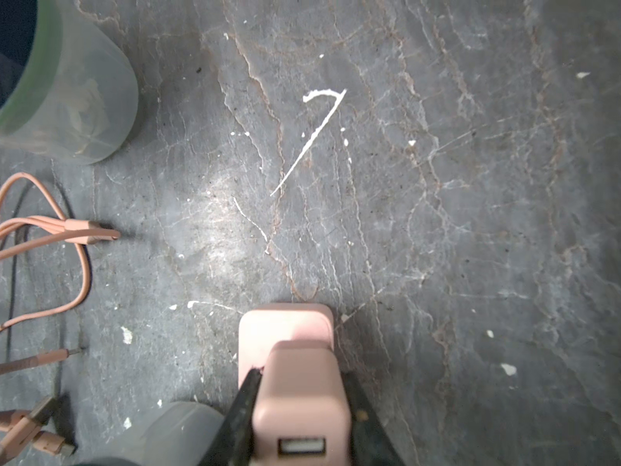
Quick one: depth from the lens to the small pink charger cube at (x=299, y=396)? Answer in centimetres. 6.7
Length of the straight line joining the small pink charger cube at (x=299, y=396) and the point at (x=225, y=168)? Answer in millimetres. 128
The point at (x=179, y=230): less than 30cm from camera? yes
